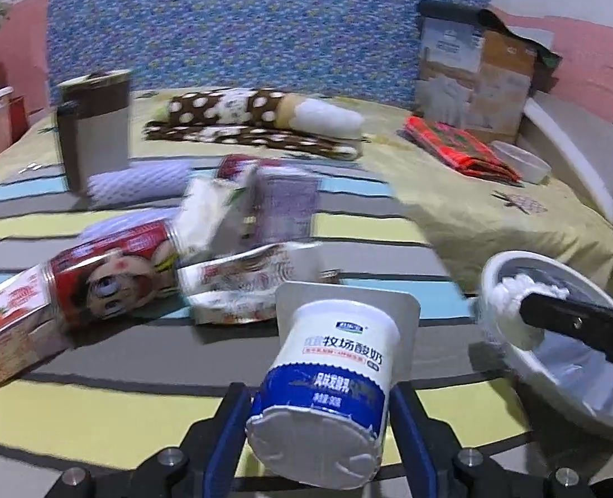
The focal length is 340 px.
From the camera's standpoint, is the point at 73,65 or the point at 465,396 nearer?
the point at 465,396

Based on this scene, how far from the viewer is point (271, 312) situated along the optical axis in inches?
7.72

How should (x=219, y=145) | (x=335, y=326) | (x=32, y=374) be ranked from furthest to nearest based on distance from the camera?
(x=219, y=145) → (x=32, y=374) → (x=335, y=326)

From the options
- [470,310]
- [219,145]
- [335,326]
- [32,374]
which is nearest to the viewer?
[335,326]

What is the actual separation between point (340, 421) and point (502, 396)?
0.158 meters

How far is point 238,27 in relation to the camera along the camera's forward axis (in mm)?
1165

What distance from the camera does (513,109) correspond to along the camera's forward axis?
1111 mm

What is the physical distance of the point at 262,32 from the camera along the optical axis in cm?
119.6

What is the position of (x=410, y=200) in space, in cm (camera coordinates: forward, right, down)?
(61.2, 19.0, -9.4)

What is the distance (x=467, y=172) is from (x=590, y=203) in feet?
1.738

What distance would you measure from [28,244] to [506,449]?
0.416 meters

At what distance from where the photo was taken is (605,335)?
4.26 inches

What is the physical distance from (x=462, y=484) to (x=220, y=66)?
1.493 meters

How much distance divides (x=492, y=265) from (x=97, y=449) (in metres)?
0.350

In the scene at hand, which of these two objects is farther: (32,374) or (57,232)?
(57,232)

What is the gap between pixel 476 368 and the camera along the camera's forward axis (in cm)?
20.1

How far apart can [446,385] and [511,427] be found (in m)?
0.053

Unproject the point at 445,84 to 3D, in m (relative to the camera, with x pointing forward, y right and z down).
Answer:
(1.175, 0.531, -0.671)

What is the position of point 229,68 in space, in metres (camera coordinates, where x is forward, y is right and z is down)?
(1.260, -0.318, -0.756)

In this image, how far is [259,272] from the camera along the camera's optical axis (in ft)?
0.636

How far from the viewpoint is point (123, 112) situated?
317mm

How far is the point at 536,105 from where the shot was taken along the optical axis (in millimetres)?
1092
